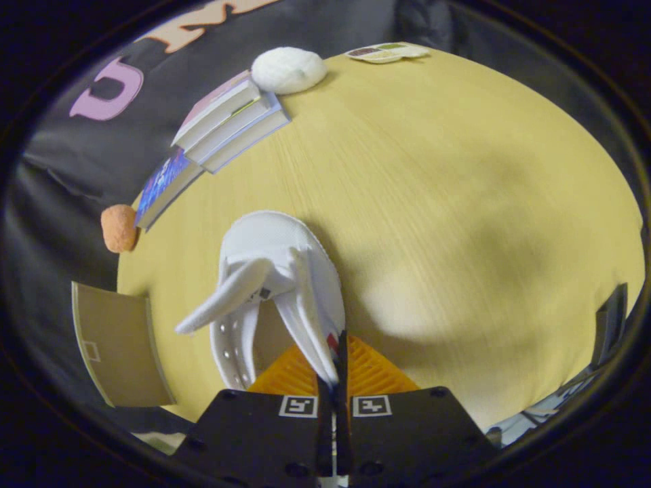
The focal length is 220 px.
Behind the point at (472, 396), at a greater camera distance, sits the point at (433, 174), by 77 mm.
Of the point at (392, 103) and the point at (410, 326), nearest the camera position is the point at (410, 326).
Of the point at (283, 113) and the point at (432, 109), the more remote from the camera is the point at (283, 113).
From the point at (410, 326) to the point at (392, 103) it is 302 mm.
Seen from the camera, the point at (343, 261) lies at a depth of 188 mm.
